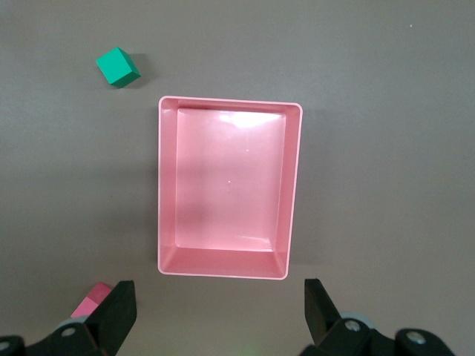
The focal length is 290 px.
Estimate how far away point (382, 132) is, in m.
0.591
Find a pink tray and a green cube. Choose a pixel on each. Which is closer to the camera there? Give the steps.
Pink tray: at (228, 152), depth ~ 59.7 cm
Green cube: at (116, 64), depth ~ 52.0 cm
Comparison: 52.0 < 59.7
Closer to the camera: green cube
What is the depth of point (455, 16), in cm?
55.3
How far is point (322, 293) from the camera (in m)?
0.129
